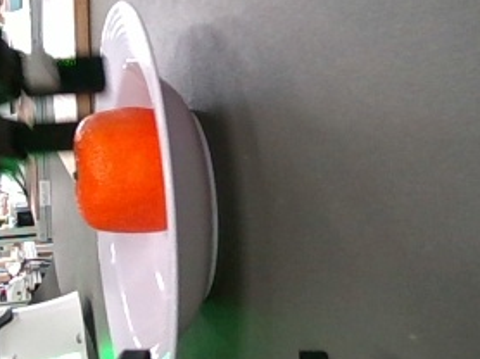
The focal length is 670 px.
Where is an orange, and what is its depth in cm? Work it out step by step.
Location: (121, 170)
Edge pixels: (114, 109), (124, 231)
Apparent size = sqrt((124 - 114)**2 + (231 - 109)**2) = 122 px
Actual size ~ 6.0 cm
Distance = focal length * actual size / apparent size = 670 * 6.0 / 122 = 33.0 cm
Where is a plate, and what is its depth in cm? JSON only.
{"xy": [185, 194], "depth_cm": 26.4}
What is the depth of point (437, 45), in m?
0.153
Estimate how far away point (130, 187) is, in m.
0.313
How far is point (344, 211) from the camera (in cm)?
19.8
